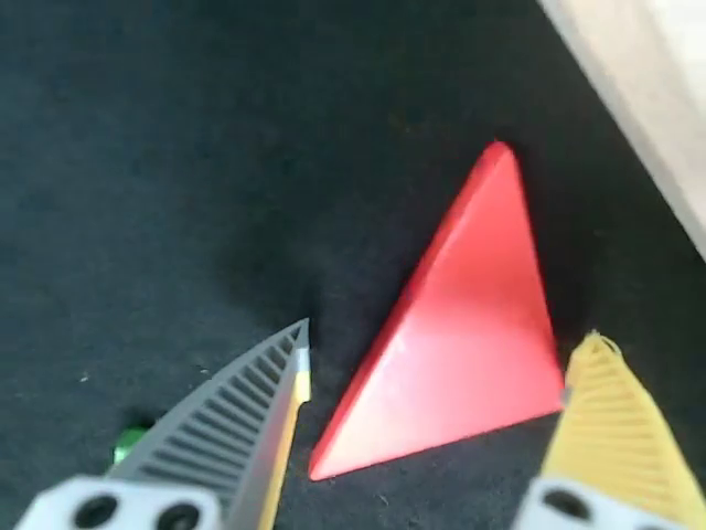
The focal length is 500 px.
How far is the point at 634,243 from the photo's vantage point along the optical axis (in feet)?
0.374

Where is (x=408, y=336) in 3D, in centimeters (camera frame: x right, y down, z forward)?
(1.6, 1.8, 11.5)

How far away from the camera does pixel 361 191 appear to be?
4.15 inches

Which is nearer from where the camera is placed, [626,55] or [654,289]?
[626,55]

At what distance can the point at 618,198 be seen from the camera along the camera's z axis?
4.33 inches

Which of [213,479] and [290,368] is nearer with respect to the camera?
[213,479]

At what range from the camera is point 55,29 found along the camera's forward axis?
0.091 m

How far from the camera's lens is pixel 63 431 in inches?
5.17

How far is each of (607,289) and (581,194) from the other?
0.96 inches

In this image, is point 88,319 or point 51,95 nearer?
point 51,95

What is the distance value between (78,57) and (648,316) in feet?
0.443

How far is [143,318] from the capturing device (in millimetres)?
117

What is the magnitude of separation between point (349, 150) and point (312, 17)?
2.5 centimetres

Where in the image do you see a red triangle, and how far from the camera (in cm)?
(474, 276), 11.2 cm

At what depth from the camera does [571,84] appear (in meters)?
0.101

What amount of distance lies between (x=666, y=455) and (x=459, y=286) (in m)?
0.048

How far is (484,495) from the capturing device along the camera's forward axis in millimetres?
144

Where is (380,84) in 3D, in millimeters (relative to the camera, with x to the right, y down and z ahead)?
(8, -34, 99)
